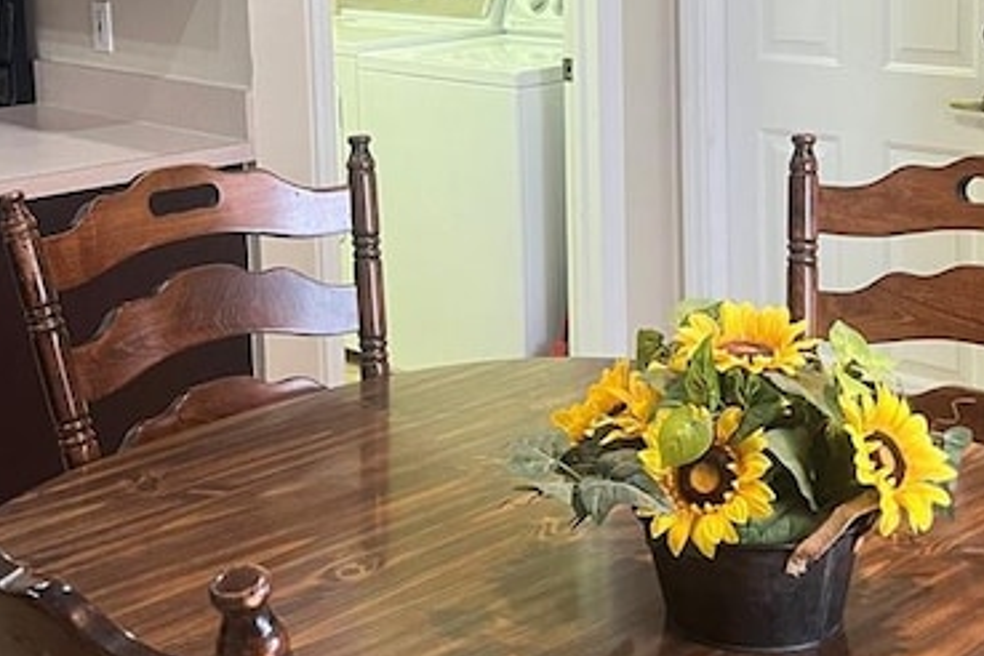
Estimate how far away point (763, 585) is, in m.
1.37
